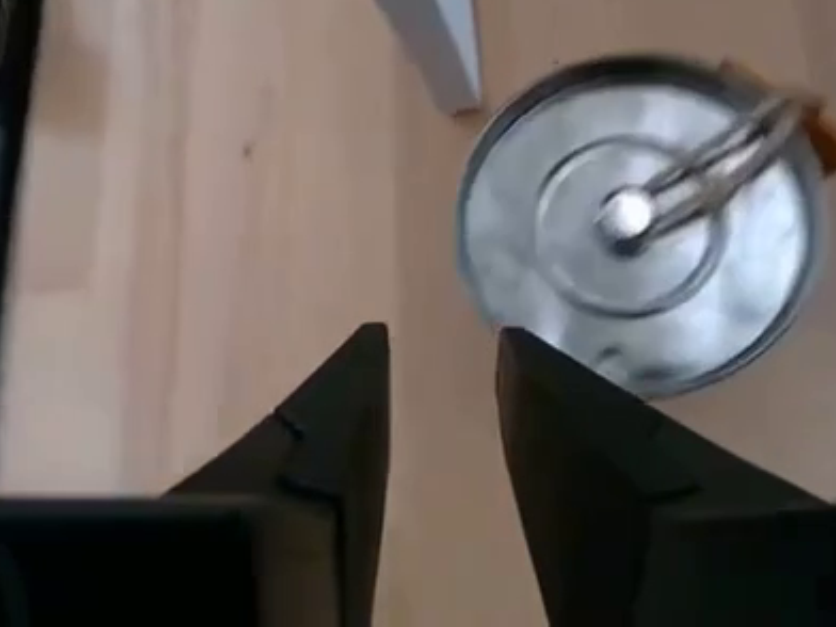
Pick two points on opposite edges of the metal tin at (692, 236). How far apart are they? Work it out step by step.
Real size ≈ 7.4 cm
Edges: (483, 134), (807, 293)
Apparent size = √((807 − 483)² + (293 − 134)²) = 361 px
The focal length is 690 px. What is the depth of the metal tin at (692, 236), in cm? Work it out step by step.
Distance = focal length × real size / apparent size = 690 × 7.4 / 361 = 14.1 cm
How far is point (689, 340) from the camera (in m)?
0.139
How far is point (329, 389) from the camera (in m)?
0.081
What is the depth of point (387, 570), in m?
0.231
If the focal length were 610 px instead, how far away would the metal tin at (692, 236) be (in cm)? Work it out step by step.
Distance = focal length × real size / apparent size = 610 × 7.4 / 361 = 12.5 cm
